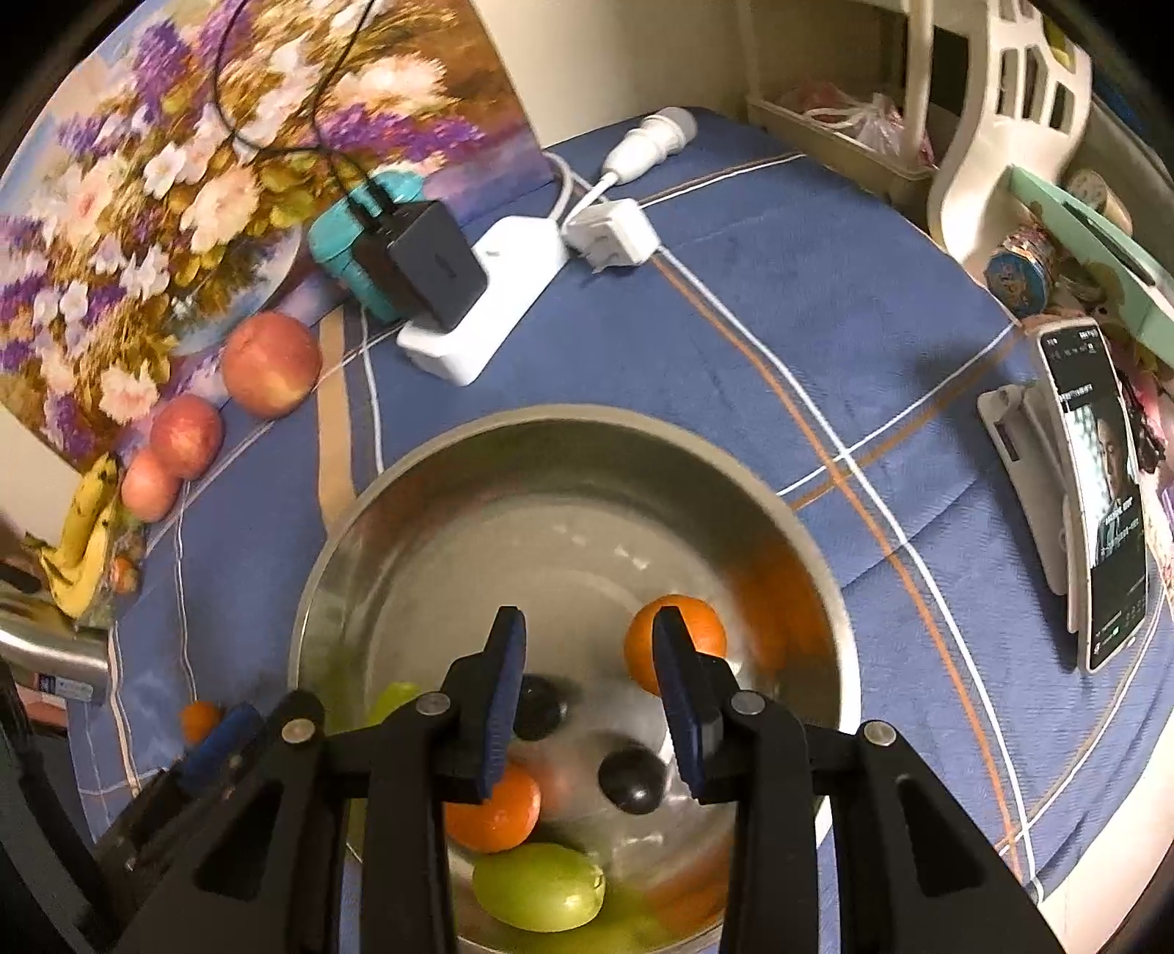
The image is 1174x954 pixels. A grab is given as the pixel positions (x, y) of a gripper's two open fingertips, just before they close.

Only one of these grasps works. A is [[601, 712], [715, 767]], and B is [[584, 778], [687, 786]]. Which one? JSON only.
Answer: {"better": "B", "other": "slips"}

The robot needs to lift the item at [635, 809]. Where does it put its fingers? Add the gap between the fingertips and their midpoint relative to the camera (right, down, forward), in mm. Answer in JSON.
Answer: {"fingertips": [[579, 748], [693, 800]], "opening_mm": 48, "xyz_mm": [19, 101, 145]}

